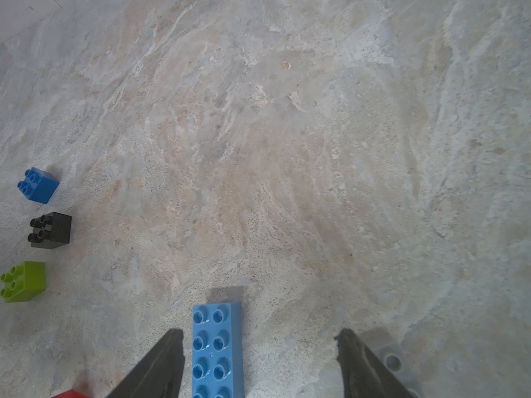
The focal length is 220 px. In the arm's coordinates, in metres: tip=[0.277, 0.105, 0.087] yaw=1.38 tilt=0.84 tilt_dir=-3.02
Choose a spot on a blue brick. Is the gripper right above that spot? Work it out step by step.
Blue brick: pixel (218, 360)
Going straight down, the gripper lands at: (293, 317)
Error right in the image ≈ -0.049 m
Error up in the image ≈ -0.025 m
Image right, in the arm's axes = (cos(yaw), sin(yaw)) = (cos(1.38), sin(1.38)) = (0.190, 0.982)
Image up, in the arm's axes = (-sin(yaw), cos(yaw)) = (-0.982, 0.190)
Move = error right · image right + error up · image up = -0.049 · (0.190, 0.982) + (-0.025) · (-0.982, 0.190) = (0.015, -0.053) m
New position = tip + move = (0.277, 0.105) + (0.015, -0.053) = (0.292, 0.052) m
Length of the move = √(0.015² + (-0.053)²) = 0.055 m
Lined up (within 0.02 m)? 0.055 ≥ 0.02, so no
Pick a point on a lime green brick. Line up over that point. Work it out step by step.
Lime green brick: pixel (25, 282)
Going straight down, the gripper lands at: (293, 317)
Error right in the image ≈ -0.287 m
Error up in the image ≈ 0.024 m
Image right, in the arm's axes = (cos(yaw), sin(yaw)) = (cos(1.38), sin(1.38)) = (0.190, 0.982)
Image up, in the arm's axes = (-sin(yaw), cos(yaw)) = (-0.982, 0.190)
Move = error right · image right + error up · image up = -0.287 · (0.190, 0.982) + 0.024 · (-0.982, 0.190) = (-0.078, -0.277) m
New position = tip + move = (0.277, 0.105) + (-0.078, -0.277) = (0.199, -0.172) m
Length of the move = √((-0.078)² + (-0.277)²) = 0.288 m
Lined up already (within 0.02 m)? 0.288 ≥ 0.02, so no
